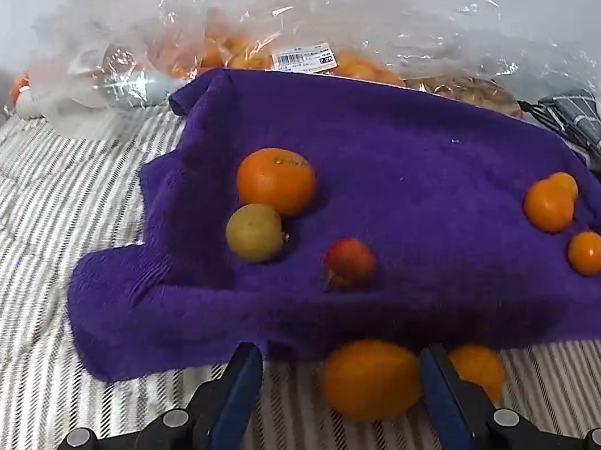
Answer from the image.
Compute the depth of the orange in camera coordinates. Reply in plain English.
The orange sits about 4.6 in away.
Width across the yellow-green fruit seen at <254, 232>, please. Reply in plain English.
Around 1.0 in across.
Is the small red fruit seen at <348, 261> nearer the camera than the purple towel, or is it the reverse? Reply in plain English.
The small red fruit is the nearer one.
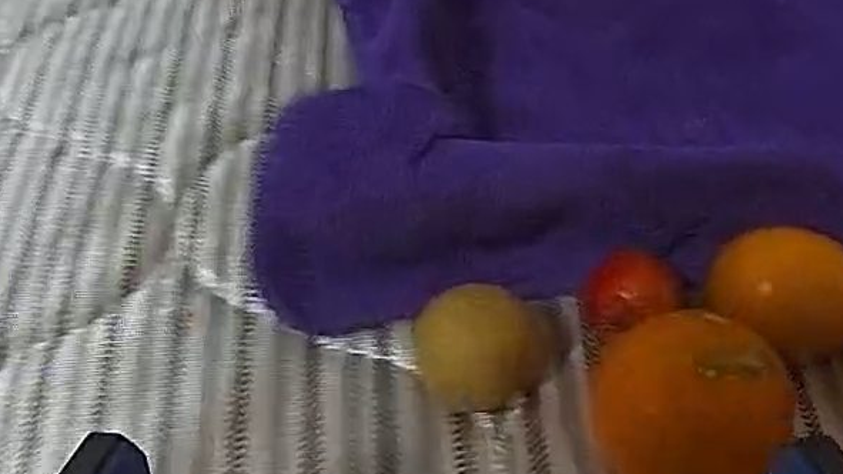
Compute the depth of the large orange in camera coordinates. Reply in plain English.
The large orange sits about 6.1 in away.
Is the yellow-green fruit seen at <477, 346> nearer the camera than the purple towel, or is it the reverse? Reply in plain English.
The yellow-green fruit is the nearer one.
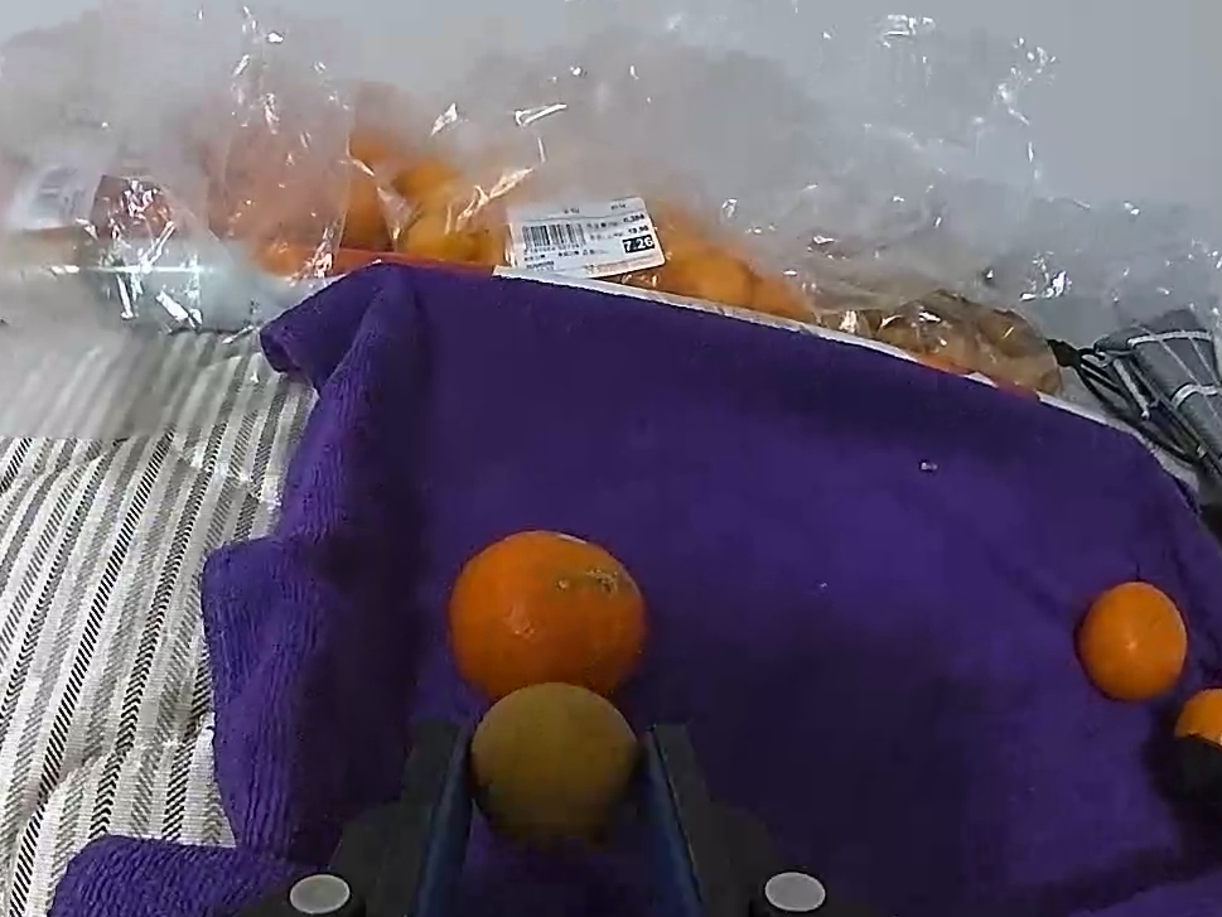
Compute the depth of the small greenish-yellow fruit in camera coordinates. Reply in plain English.
The small greenish-yellow fruit sits about 4.2 in away.
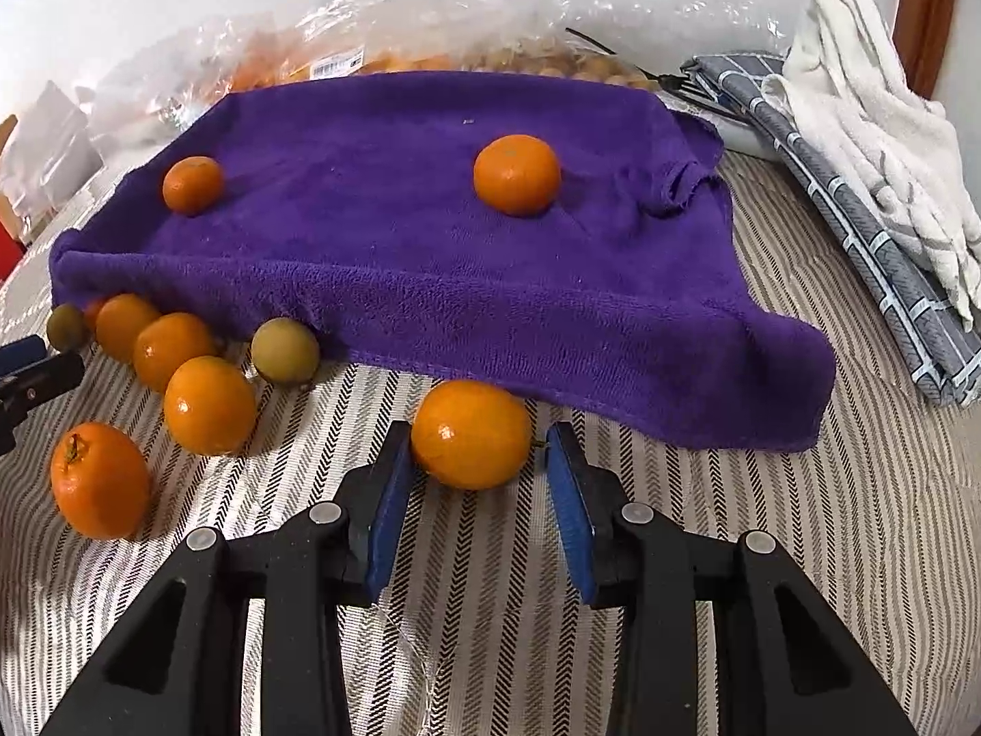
Compute the depth of the orange in camera coordinates. Reply in plain English.
The orange sits about 4.0 in away.
